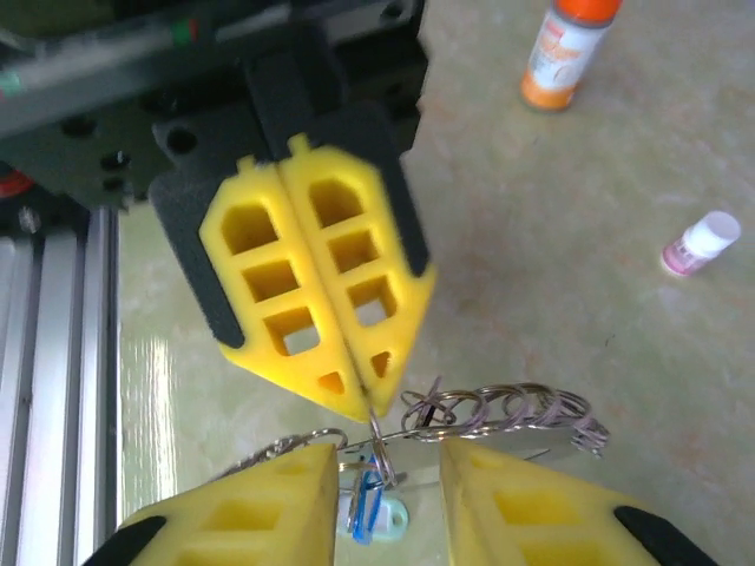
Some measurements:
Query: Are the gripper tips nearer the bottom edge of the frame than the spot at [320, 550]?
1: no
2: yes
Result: 1
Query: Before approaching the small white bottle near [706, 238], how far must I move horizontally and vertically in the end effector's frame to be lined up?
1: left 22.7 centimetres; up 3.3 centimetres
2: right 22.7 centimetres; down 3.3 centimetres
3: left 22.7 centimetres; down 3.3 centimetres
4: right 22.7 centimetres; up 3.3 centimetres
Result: 2
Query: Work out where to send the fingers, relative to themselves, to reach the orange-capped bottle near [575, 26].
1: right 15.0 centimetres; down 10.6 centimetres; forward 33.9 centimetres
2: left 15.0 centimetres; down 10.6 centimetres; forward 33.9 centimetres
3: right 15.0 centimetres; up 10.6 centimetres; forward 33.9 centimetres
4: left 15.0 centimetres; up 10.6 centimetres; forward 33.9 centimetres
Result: 3
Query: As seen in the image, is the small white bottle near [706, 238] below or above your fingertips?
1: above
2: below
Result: 1
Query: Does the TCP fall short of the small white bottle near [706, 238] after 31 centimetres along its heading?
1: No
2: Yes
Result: 1
